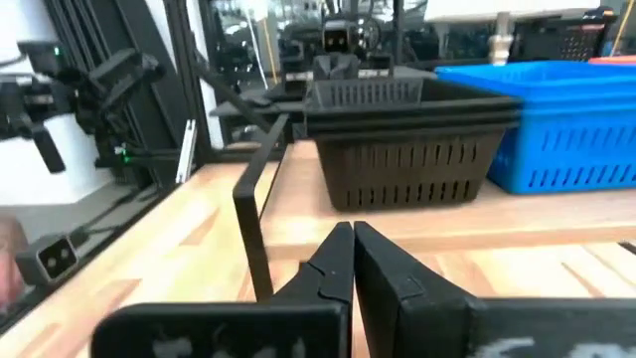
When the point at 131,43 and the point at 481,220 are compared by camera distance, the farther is the point at 131,43.
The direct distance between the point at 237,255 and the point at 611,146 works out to 0.395 m.
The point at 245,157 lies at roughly 0.806 m from the camera.
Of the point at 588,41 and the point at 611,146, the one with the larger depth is the point at 588,41.
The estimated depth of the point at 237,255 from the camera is 0.432 m.
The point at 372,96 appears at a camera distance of 0.308 m.
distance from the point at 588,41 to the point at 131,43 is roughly 3.365 m
